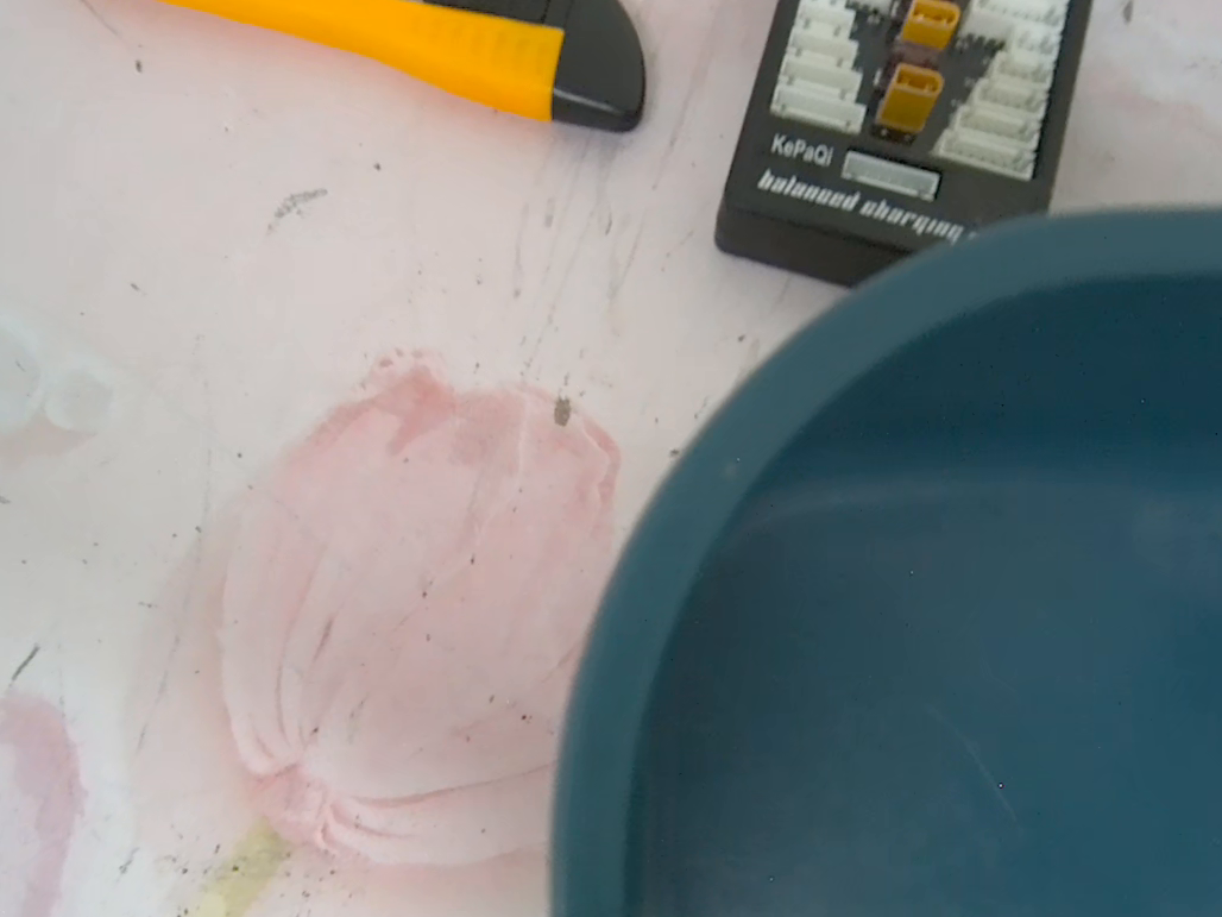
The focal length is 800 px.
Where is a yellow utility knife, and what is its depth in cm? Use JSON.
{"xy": [508, 27], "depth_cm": 18.4}
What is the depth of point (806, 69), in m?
0.177
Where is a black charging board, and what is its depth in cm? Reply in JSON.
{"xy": [825, 206], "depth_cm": 17.1}
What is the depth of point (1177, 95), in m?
0.189
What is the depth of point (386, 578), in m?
0.180
